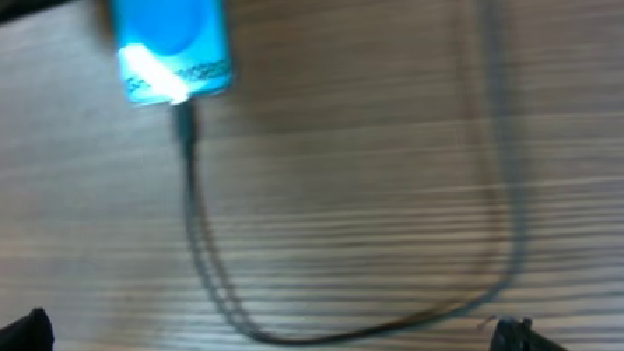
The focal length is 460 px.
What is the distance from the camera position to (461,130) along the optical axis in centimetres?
24.6

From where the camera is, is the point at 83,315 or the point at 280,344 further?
the point at 83,315

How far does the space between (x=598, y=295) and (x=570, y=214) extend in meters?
0.045

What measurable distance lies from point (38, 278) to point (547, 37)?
0.359 meters

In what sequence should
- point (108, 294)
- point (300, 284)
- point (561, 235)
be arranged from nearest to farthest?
point (561, 235), point (300, 284), point (108, 294)

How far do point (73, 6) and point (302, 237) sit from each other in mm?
207

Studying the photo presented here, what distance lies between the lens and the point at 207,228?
11.17 inches

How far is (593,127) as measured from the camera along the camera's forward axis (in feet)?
0.769

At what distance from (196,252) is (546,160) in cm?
20.7

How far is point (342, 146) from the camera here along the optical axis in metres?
0.259

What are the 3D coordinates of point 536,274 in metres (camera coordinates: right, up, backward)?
(0.118, -0.053, -0.251)

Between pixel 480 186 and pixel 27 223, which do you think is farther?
pixel 27 223

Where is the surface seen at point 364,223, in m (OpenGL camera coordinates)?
(0.029, -0.027, -0.264)

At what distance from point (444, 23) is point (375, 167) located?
83 mm

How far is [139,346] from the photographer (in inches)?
12.16

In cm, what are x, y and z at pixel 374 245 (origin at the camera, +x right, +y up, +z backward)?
(3.5, -4.0, -26.5)

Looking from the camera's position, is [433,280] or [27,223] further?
[27,223]

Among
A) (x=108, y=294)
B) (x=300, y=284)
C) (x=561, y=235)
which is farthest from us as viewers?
(x=108, y=294)

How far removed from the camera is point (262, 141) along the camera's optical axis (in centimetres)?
26.8

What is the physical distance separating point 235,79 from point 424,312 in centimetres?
17.4

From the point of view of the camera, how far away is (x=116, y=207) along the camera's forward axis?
295 millimetres

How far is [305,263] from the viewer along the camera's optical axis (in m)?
0.275

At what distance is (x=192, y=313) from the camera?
296 mm
